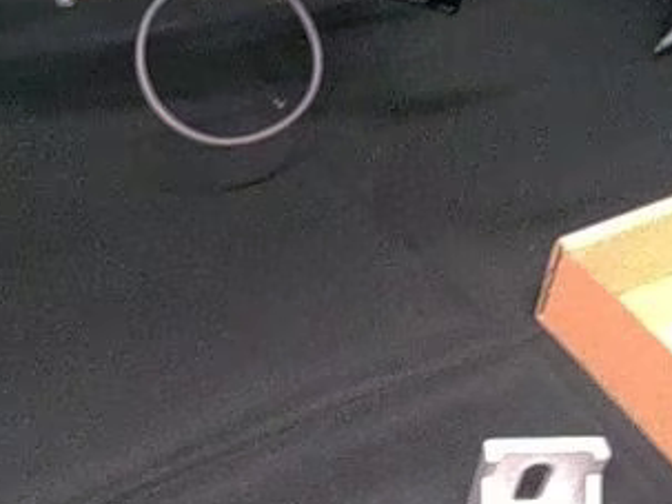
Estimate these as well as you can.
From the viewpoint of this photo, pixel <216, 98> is 452 millimeters away.
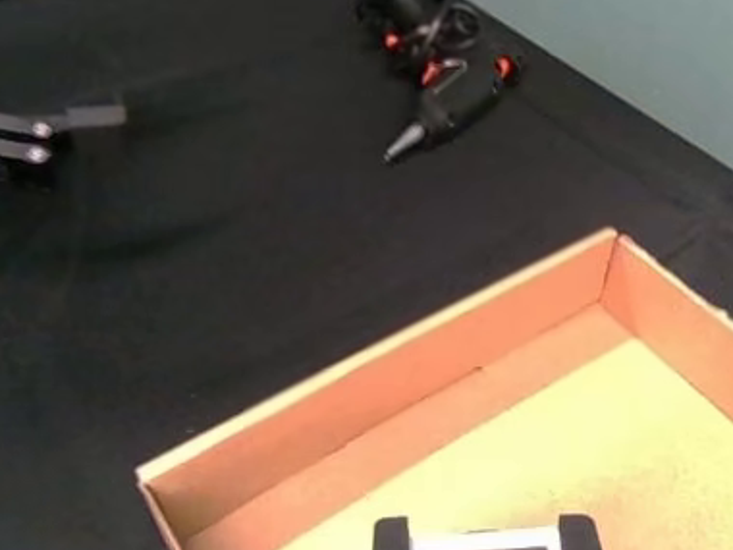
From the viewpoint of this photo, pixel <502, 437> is 280 millimeters away.
